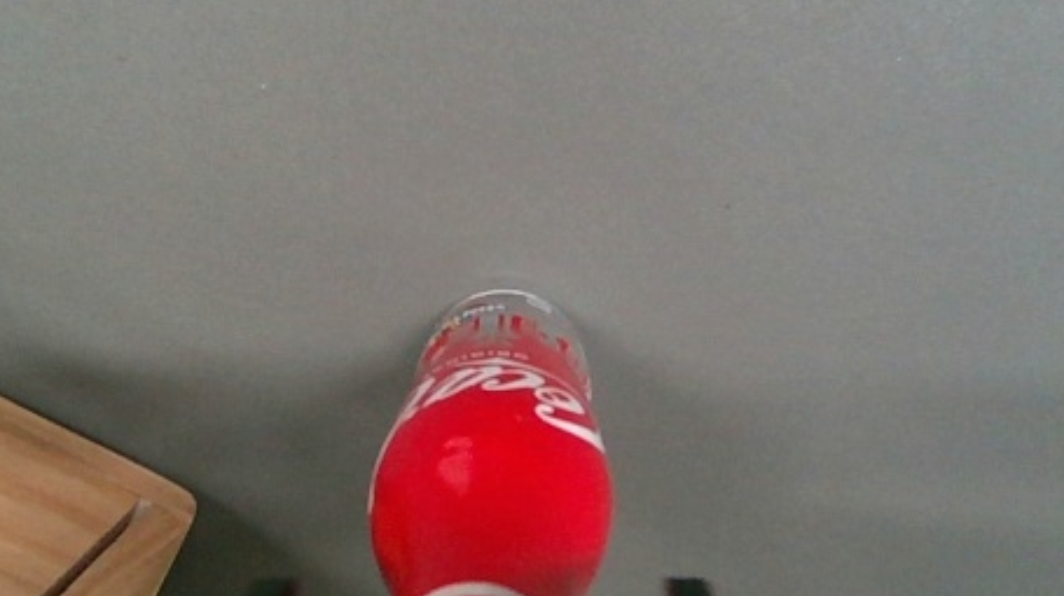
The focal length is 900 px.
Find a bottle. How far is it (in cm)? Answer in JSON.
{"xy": [492, 494], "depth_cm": 16.6}
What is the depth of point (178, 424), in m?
0.30
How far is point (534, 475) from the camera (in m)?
0.17
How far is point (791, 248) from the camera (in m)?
0.29
